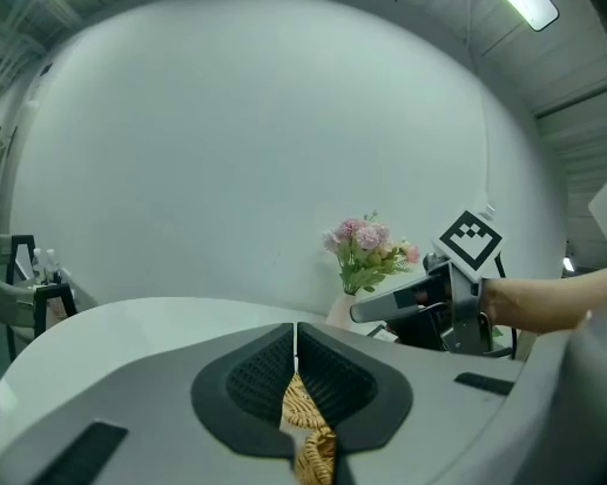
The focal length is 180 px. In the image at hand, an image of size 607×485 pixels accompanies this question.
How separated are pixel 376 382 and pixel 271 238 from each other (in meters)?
0.49

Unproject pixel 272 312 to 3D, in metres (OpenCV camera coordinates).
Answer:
(-0.083, 0.195, 0.468)

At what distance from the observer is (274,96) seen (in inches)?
19.36

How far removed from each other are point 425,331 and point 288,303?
42.1cm

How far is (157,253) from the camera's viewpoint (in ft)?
1.62

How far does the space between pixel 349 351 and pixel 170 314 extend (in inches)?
14.80

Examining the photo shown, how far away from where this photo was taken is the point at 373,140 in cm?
53.2

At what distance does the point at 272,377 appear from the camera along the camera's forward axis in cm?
7.9

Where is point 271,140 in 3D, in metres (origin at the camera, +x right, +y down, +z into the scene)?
(-0.097, -0.320, 0.503)

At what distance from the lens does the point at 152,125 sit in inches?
17.96

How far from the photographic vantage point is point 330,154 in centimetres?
52.2

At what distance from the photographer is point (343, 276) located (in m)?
0.43

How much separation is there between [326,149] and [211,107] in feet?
1.40

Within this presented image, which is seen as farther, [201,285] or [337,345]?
[201,285]

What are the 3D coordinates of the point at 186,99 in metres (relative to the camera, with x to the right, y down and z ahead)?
(-0.423, -0.523, 0.462)

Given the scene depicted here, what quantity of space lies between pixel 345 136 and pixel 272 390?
633 millimetres

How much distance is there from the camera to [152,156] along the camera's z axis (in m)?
0.47

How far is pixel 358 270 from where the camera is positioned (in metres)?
0.40

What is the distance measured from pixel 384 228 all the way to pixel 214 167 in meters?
0.51

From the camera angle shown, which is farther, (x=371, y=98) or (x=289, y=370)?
(x=371, y=98)
